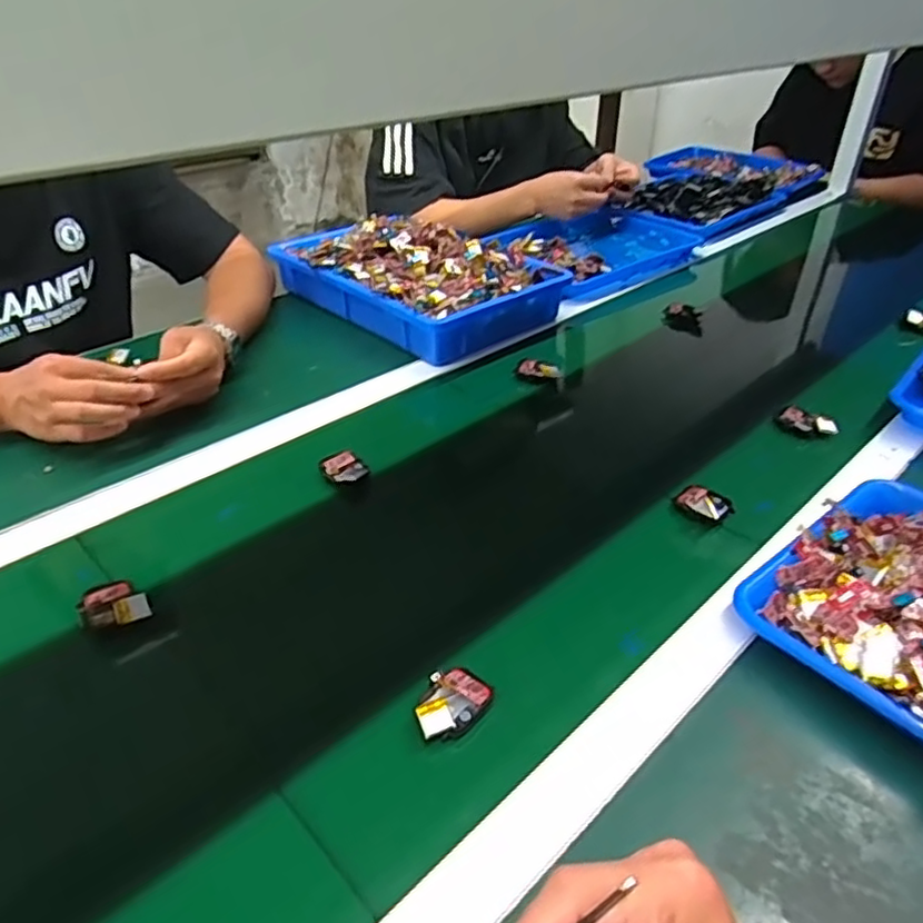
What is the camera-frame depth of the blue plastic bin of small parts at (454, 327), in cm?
96.8
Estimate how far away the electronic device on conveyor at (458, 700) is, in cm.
45.7
